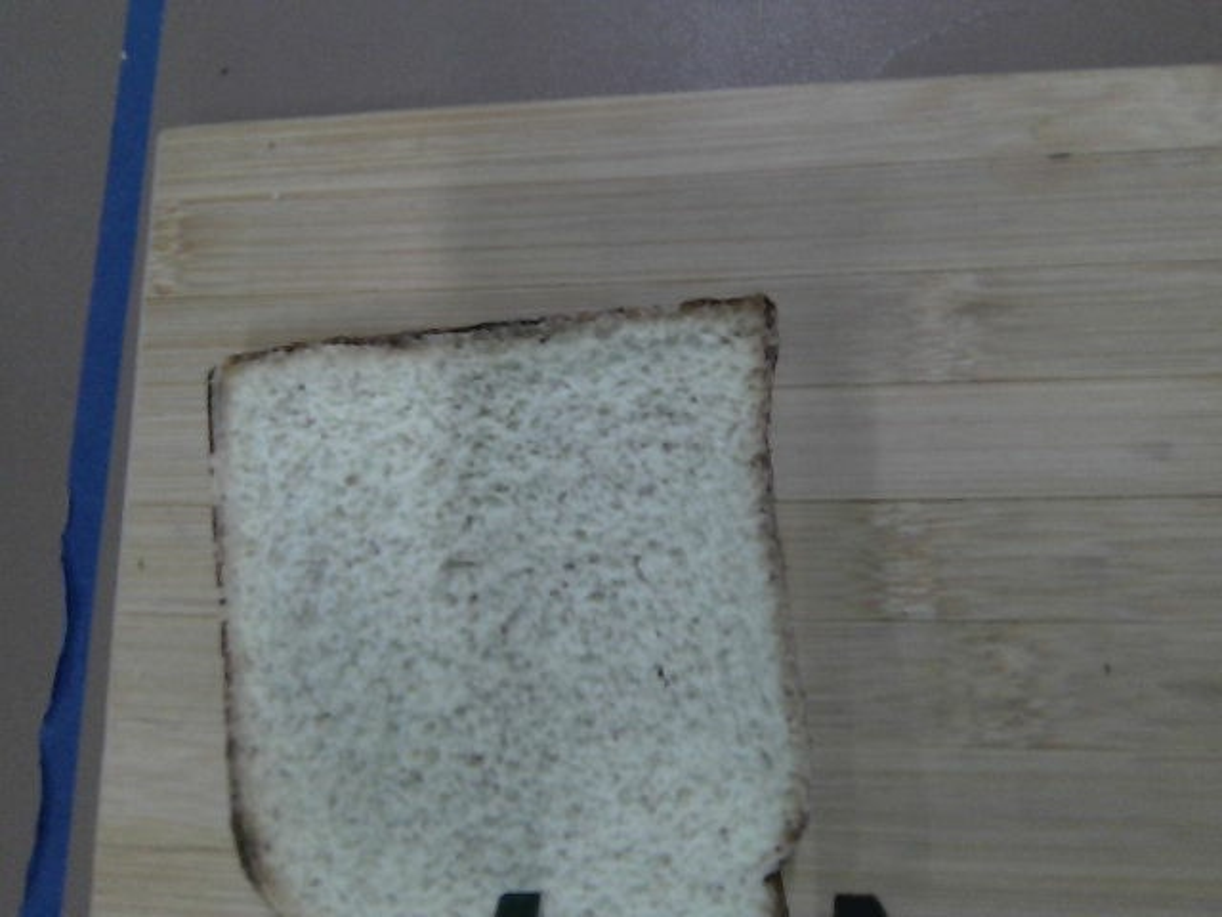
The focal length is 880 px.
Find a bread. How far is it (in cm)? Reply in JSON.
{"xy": [510, 669], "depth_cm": 15.9}
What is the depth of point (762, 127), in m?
0.184
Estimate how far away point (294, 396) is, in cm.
16.9
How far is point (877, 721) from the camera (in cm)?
16.5
